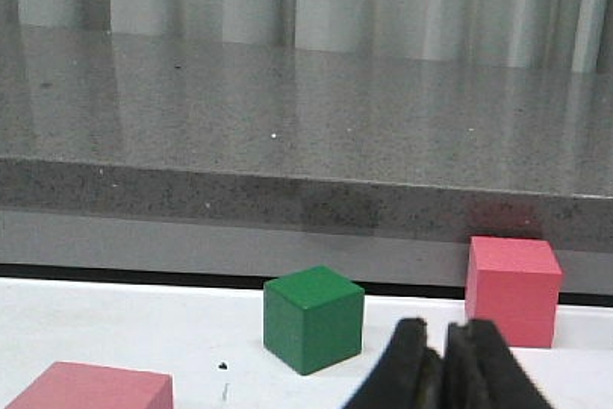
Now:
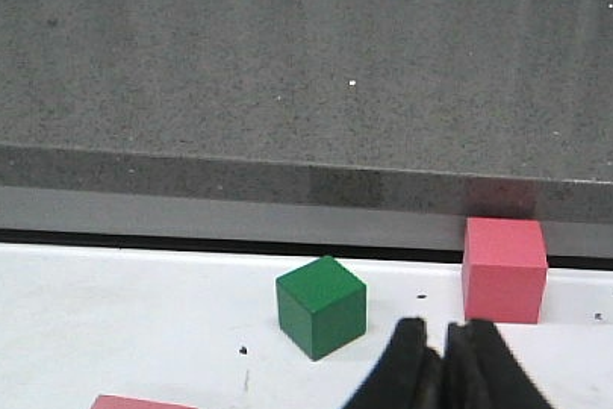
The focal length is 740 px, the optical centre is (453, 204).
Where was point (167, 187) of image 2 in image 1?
[150, 206]
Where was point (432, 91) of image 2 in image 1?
[429, 137]
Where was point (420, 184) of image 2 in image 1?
[420, 201]
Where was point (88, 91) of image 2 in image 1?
[76, 125]
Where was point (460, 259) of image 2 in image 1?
[463, 292]
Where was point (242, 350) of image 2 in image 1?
[222, 366]
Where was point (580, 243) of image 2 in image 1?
[591, 272]
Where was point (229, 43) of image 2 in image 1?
[224, 102]
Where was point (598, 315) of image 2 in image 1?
out of view
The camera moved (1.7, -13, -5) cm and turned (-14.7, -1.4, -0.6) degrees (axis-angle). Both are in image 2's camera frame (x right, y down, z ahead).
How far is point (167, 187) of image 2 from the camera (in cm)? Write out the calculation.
Same point in image 1: (150, 206)
Lens distortion: small
Without the rotation = (150, 206) rotated by (14.7, 1.4, 0.6) degrees = (162, 10)
Disparity in y = 10 - 187 = -177 px
Pixels from centre = 10 - 204 = -194 px
Depth = (focal length × move down - pixels from centre × move ahead) / disparity = (740 × (-13) - (-194) × (-5)) / (-177) = (-9620 - 970) / (-177) = -10590 / (-177) = 59.8 cm
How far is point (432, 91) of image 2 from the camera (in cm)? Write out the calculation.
Same point in image 1: (429, 137)
Lens distortion: small
Without the rotation = (429, 137) rotated by (14.7, 1.4, 0.6) degrees = (448, -64)
Disparity in y = -64 - 91 = -155 px
Pixels from centre = -64 - 204 = -268 px
Depth = (focal length × move down - pixels from centre × move ahead) / disparity = (740 × (-13) - (-268) × (-5)) / (-155) = (-9620 - 1340) / (-155) = -10960 / (-155) = 70.7 cm
